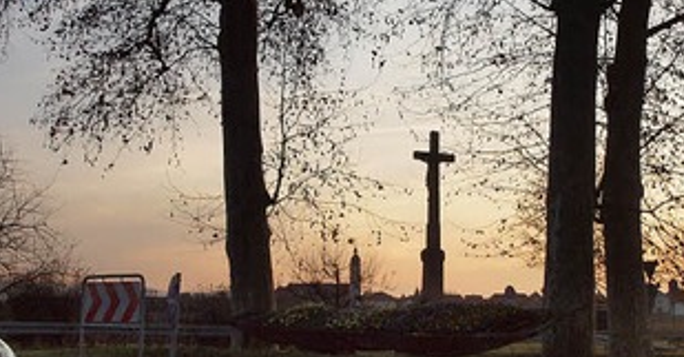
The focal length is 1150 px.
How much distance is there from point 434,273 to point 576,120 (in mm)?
15391

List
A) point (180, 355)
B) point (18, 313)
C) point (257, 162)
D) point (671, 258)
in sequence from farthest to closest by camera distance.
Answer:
point (18, 313) → point (671, 258) → point (257, 162) → point (180, 355)

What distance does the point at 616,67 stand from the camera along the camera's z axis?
58.2 feet

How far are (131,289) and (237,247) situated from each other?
2670mm

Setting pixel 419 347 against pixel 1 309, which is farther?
pixel 1 309

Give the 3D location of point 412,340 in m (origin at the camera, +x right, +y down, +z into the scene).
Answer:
(0.88, 1.99, 14.27)

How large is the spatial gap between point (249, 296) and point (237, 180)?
1.64 m

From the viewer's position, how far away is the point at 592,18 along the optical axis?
15404mm

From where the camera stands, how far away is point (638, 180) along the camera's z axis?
17276mm

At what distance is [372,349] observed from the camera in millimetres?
14600

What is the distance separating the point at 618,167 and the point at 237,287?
5898mm

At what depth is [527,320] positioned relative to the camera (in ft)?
46.8

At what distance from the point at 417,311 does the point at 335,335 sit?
3.54ft

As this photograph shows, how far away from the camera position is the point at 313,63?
1979cm

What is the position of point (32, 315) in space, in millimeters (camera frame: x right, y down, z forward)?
(-8968, 3974, 34832)

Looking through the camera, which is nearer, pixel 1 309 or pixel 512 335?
pixel 512 335

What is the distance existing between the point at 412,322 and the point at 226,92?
4.69 m

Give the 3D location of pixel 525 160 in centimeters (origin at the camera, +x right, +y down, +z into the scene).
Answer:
(350, -33, 2180)

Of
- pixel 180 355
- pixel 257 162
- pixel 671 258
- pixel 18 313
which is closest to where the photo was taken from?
pixel 180 355

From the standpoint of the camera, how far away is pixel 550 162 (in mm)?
15255

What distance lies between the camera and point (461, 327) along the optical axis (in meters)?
14.2

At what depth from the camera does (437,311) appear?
47.7ft

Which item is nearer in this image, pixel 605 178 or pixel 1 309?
pixel 605 178
